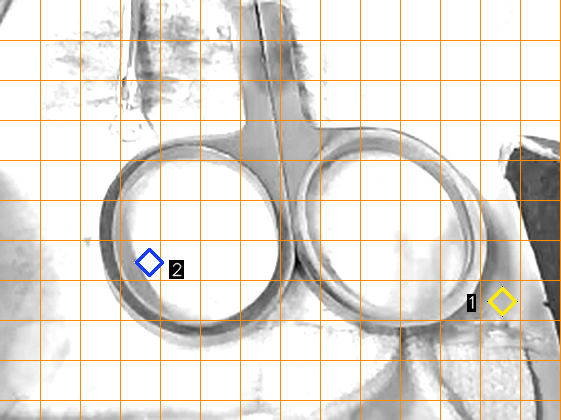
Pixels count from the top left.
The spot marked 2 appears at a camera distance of 4 inches.
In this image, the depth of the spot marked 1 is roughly 4 inches.
